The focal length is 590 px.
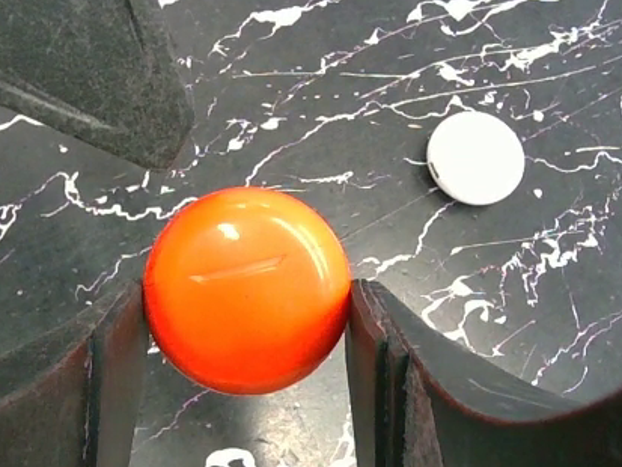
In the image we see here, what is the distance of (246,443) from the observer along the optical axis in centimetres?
24.8

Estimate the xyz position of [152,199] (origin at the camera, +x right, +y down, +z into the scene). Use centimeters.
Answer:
(-7.4, -1.6, 27.5)

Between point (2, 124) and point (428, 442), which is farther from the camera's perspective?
point (2, 124)

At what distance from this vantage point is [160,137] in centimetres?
10.1

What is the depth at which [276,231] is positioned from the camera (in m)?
0.134

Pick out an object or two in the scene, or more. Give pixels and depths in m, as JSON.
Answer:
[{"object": "round red puck", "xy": [247, 289], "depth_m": 0.131}]

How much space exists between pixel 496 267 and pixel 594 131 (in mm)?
110

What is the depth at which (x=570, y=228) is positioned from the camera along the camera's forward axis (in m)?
0.318

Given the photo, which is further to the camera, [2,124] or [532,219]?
[532,219]

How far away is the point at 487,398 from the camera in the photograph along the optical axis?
7.4cm

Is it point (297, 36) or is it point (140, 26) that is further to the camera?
point (297, 36)

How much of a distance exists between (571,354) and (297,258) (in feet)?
0.698

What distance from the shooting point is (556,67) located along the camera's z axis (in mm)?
354

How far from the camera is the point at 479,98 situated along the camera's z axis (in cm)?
33.4

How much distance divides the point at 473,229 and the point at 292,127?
0.347 feet

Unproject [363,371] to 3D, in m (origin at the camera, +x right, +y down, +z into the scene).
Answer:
(0.011, 0.029, 0.126)

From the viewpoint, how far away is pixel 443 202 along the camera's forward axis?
0.307 meters

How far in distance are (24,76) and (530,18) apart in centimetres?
34.5
